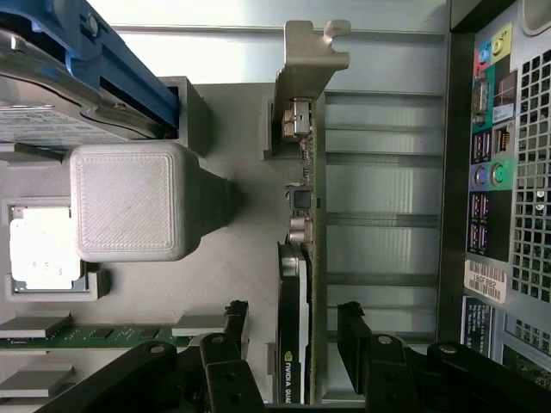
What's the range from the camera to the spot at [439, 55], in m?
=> 0.219
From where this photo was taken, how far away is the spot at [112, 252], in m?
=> 0.080
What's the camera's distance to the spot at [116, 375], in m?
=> 0.085
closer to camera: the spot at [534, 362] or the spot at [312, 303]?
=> spot at [312, 303]
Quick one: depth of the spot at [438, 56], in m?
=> 0.219
